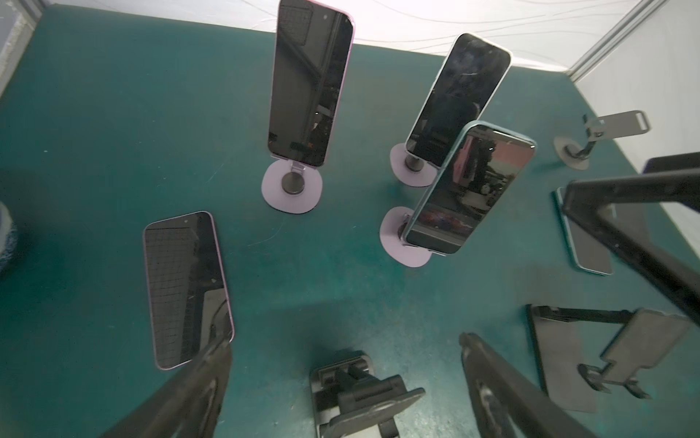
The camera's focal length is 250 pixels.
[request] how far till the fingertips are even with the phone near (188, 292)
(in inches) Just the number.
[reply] 5.2
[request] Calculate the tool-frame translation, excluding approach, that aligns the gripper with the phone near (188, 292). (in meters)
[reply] 0.167 left; 0.102 down
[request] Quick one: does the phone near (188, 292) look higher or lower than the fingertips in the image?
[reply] higher
